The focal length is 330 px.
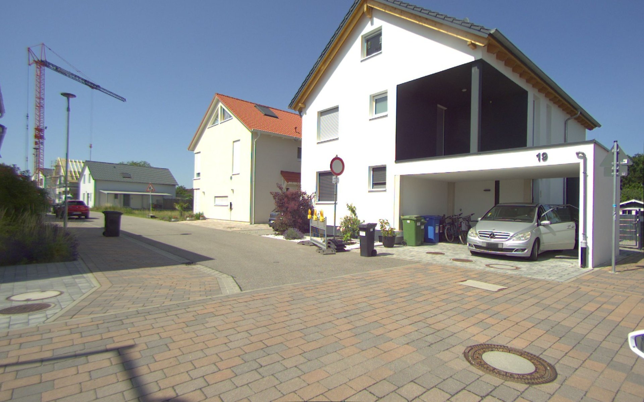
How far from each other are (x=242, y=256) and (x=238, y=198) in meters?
13.5

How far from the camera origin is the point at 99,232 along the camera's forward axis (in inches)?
556

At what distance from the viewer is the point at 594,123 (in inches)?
764

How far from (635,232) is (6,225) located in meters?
20.8

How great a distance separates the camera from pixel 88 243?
1052 centimetres

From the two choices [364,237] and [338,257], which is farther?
[364,237]

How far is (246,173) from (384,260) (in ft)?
48.2

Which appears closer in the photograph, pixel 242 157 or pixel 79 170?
pixel 242 157

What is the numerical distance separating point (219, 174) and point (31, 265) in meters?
17.5

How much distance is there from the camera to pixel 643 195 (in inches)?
1034

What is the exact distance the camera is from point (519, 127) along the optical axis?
524 inches

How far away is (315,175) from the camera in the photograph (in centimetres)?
1620

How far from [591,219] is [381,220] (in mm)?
5739

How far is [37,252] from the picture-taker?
25.6 feet

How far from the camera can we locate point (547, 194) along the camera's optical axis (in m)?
15.2

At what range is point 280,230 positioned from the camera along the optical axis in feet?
51.3

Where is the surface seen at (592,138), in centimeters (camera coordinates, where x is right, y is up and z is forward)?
(663, 156, 818)

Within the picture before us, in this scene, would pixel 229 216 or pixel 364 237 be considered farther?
pixel 229 216

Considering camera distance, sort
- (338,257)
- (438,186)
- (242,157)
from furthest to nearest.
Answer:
1. (242,157)
2. (438,186)
3. (338,257)

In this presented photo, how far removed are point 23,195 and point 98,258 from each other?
7337mm

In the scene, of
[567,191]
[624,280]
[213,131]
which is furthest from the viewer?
[213,131]

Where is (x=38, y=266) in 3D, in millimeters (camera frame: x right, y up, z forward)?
(-6041, -1282, 6983)

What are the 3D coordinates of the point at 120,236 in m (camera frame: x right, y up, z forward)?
(-8.11, -1.27, 13.12)
